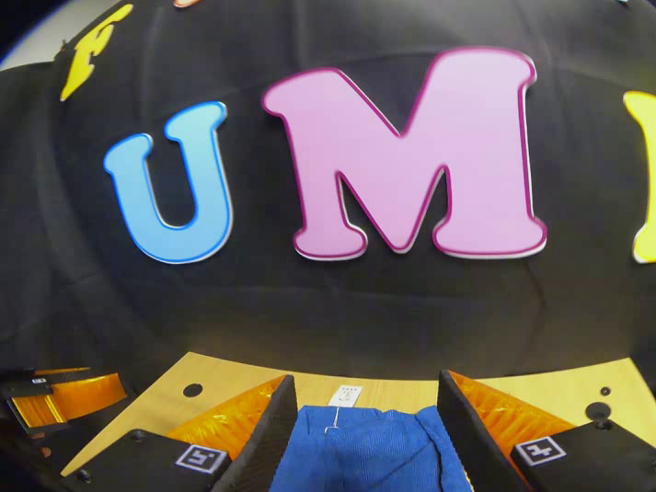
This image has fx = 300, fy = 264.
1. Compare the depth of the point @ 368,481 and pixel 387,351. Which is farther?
Pixel 387,351.
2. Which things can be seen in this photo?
In view are colourful letters on a black backdrop, a piece of blue ribbed fabric with a small white tag by it, a light wooden surface, and black and orange gripper fingers.
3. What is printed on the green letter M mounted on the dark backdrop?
The letter M is pink with a darker pink outline rather than green, and nothing appears to be printed on it.
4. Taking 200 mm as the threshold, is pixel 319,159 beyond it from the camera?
Yes.
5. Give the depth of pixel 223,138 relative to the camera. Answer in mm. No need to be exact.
417 mm.
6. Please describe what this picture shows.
The picture shows a black and orange gripper at a piece of blue ribbed fabric on a light wooden surface, with large colourful letters on a black backdrop behind it.
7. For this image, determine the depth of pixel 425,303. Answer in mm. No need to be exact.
417 mm.
